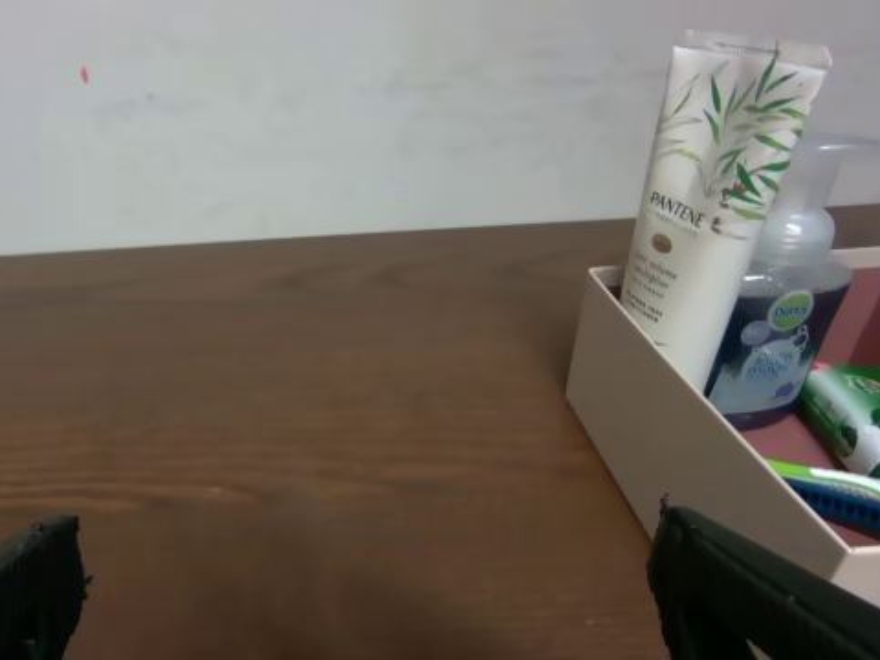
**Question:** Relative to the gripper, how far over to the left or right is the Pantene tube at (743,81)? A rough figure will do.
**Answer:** 15 centimeters right

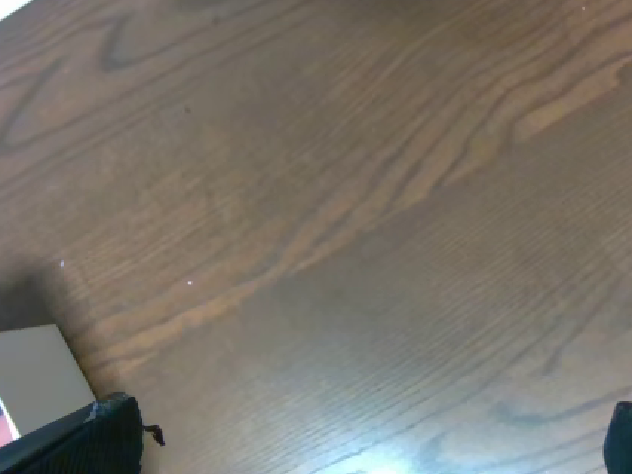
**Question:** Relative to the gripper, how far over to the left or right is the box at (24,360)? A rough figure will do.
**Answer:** 28 centimeters left

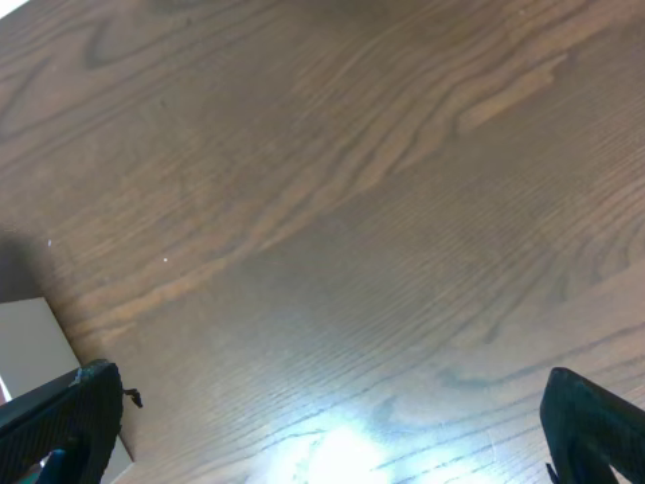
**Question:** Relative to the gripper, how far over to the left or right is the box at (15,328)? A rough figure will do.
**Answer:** 28 centimeters left

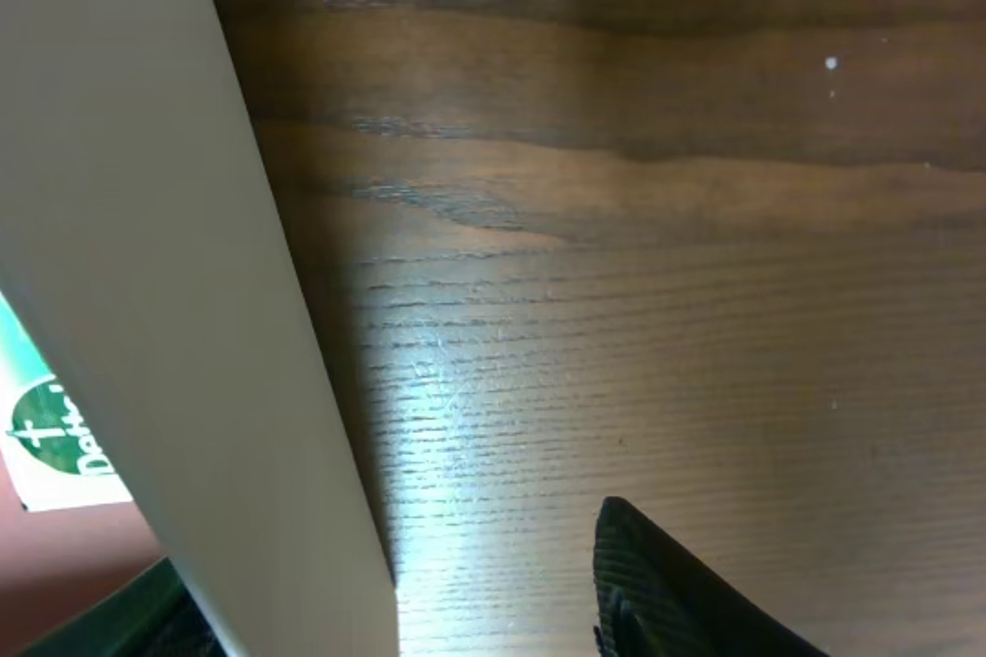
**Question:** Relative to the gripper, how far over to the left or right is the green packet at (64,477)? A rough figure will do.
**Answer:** 10 centimeters left

